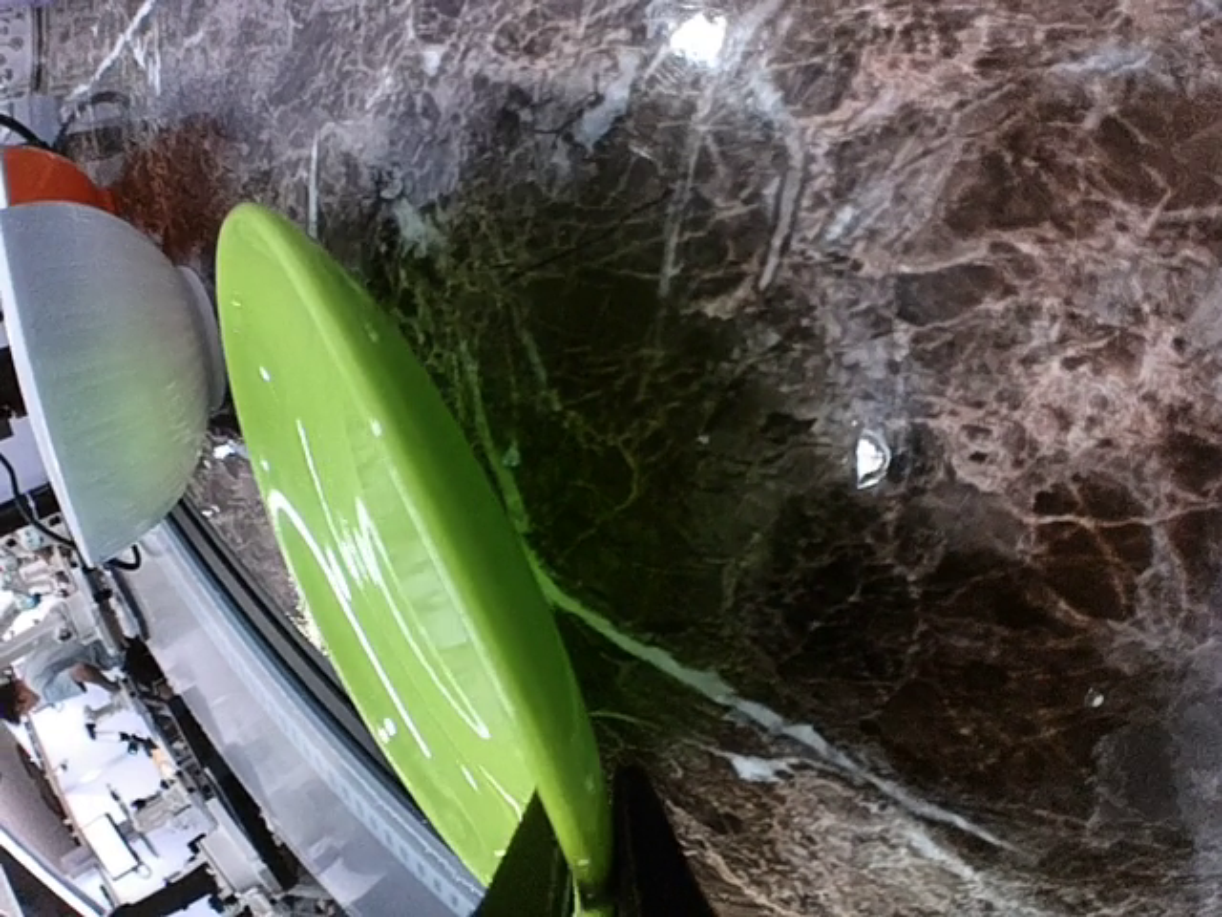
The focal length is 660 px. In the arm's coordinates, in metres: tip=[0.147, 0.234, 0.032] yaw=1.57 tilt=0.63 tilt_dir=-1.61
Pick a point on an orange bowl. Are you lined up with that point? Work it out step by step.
Orange bowl: pixel (65, 180)
Where the gripper would land if lowered vertically: (675, 704)
Error right in the picture: about -0.286 m
Error up in the picture: about 0.115 m
Picture right, in the arm's axes = (cos(yaw), sin(yaw)) = (cos(1.57), sin(1.57)) = (0.001, 1.000)
Picture up, in the arm's axes = (-sin(yaw), cos(yaw)) = (-1.000, 0.001)
Move = error right * picture right + error up * picture up = -0.286 * (0.001, 1.000) + 0.115 * (-1.000, 0.001) = (-0.115, -0.286) m
New position = tip + move = (0.147, 0.234) + (-0.115, -0.286) = (0.032, -0.052) m
Distance to move = sqrt((-0.115)^2 + (-0.286)^2) = 0.308 m
Lined up (within 0.02 m)? 0.308 >= 0.02, so no
